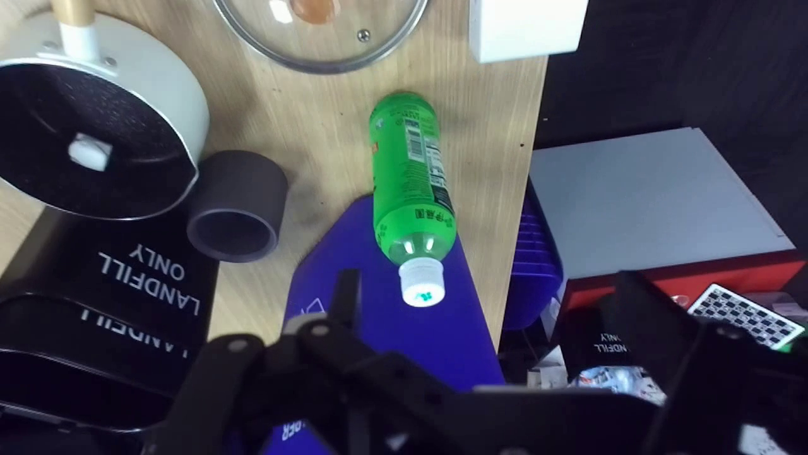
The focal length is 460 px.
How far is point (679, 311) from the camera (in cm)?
12.8
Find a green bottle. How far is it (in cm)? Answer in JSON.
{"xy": [413, 212], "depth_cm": 33.9}
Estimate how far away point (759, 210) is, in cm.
116.9
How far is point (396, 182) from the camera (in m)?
0.36
